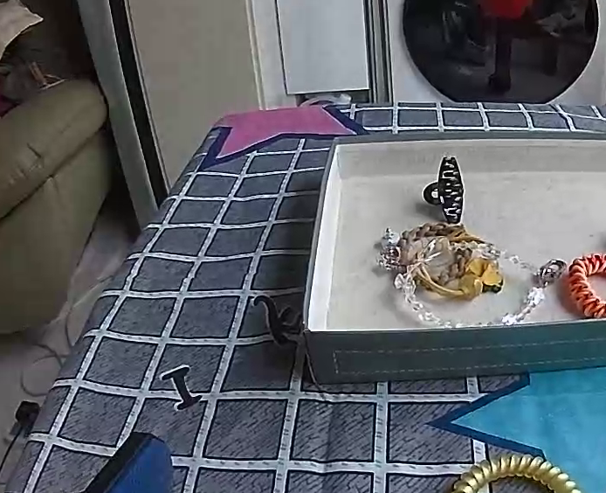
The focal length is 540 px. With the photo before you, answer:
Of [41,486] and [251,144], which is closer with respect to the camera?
[41,486]

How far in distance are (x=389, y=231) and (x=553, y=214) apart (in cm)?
11.8

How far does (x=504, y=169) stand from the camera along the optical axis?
0.40 metres

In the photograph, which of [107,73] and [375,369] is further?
[107,73]

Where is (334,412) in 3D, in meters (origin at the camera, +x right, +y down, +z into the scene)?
(0.014, 0.076, 0.240)

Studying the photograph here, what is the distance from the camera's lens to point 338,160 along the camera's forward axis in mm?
409

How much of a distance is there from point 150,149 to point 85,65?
0.876 ft

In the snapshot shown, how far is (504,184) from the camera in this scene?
14.93 inches

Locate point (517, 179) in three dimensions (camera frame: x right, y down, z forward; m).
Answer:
(0.161, -0.053, 0.385)

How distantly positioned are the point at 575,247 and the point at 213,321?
22.7 centimetres

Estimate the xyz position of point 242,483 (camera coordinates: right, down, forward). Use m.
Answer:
(-0.029, 0.102, 0.218)

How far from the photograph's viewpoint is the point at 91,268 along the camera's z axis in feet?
4.41

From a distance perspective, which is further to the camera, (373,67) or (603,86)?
(603,86)

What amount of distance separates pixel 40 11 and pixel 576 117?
3.829ft

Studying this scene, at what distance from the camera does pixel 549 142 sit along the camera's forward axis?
380mm

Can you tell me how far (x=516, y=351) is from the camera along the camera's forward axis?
0.750 ft

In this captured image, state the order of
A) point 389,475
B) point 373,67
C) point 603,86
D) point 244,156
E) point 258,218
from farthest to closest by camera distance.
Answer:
point 603,86 → point 373,67 → point 244,156 → point 258,218 → point 389,475

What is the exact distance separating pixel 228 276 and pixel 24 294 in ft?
2.69

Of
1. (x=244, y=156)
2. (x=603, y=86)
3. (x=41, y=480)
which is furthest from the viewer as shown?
(x=603, y=86)

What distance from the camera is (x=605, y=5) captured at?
3.606 feet

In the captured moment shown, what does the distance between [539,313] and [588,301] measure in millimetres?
28

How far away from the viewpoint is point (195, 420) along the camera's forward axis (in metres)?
0.25

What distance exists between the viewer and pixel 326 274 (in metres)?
0.31
